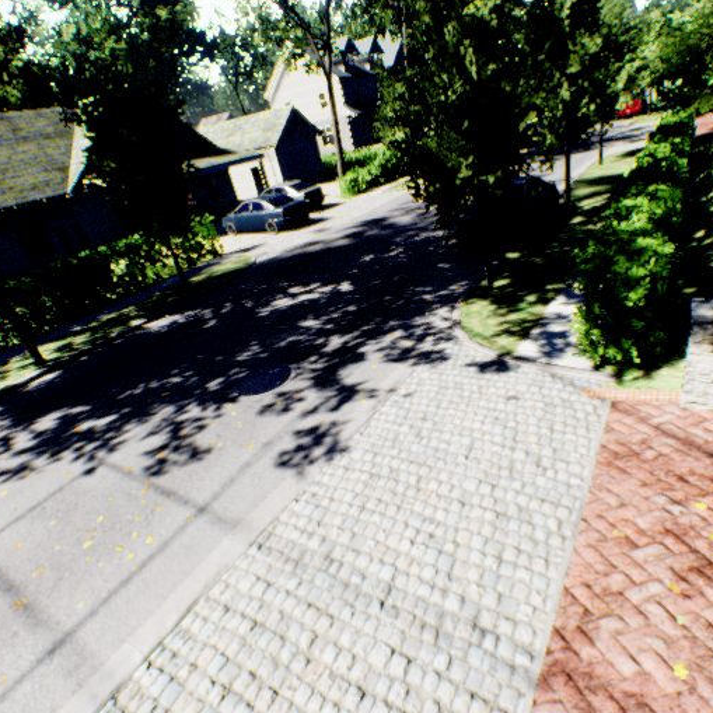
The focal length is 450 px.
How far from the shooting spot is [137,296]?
16.3m

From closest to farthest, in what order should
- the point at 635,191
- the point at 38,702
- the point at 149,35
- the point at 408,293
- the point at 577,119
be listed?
1. the point at 38,702
2. the point at 635,191
3. the point at 408,293
4. the point at 577,119
5. the point at 149,35

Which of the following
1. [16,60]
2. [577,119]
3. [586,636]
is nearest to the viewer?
[586,636]

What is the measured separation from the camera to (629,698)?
3.13m

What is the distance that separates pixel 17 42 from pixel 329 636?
66.8 meters

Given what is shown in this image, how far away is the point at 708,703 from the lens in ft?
9.63

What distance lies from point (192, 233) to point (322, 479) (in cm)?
1170

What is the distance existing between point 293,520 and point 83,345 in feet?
33.3

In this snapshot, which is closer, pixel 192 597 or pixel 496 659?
pixel 496 659

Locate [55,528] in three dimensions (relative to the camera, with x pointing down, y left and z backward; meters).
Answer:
(2.35, 4.07, -6.44)

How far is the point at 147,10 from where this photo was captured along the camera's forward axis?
62399mm

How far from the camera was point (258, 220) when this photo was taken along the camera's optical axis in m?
21.5

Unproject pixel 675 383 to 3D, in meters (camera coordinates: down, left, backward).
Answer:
(0.37, -4.43, -5.89)

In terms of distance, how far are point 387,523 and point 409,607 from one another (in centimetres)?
101

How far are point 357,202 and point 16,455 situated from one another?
20194 mm

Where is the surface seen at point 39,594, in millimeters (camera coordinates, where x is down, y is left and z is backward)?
(2746, 3625, -5466)

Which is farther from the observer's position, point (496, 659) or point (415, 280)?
point (415, 280)

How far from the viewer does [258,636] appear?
4.29 metres

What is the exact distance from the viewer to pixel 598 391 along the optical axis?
6226 millimetres

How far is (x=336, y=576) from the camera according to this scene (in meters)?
4.63

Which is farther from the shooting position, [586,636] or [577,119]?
[577,119]

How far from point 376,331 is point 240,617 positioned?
627 cm

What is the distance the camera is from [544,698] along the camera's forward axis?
3343 millimetres
